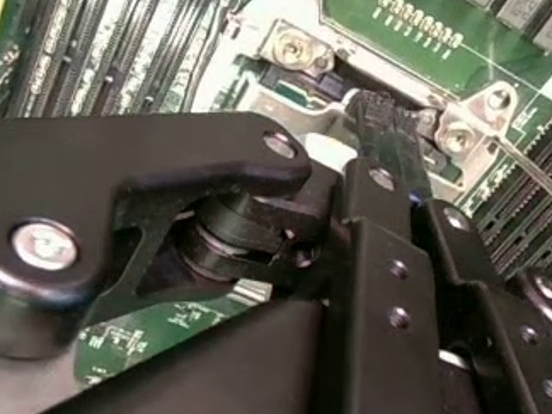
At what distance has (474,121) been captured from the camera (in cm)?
16.6

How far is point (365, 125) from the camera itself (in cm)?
15.4

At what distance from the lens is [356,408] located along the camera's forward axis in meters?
0.069

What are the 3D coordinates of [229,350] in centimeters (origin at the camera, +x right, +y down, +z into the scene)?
(-0.5, 1.7, 7.8)

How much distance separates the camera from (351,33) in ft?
0.528

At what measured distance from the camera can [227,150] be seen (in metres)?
0.110

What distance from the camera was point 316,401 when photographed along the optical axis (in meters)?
0.076

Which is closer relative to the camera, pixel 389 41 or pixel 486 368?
pixel 486 368

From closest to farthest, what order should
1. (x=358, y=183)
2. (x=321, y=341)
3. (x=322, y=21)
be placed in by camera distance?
(x=321, y=341) < (x=358, y=183) < (x=322, y=21)

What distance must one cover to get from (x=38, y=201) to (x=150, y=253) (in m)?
0.028

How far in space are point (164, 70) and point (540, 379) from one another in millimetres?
115

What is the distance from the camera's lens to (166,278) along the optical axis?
11.2 cm

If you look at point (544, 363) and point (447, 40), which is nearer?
point (544, 363)

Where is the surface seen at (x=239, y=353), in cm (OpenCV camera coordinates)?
(-0.4, 1.7, 7.8)

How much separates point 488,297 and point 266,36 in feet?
0.282

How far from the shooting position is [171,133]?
106mm

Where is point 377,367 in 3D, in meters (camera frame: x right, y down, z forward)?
(0.012, 0.018, 0.076)

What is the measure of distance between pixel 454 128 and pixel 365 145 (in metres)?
0.033

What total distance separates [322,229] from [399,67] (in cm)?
6.1

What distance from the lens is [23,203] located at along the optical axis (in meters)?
0.078

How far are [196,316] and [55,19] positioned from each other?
3.88 inches

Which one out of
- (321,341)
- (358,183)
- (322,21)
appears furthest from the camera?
(322,21)
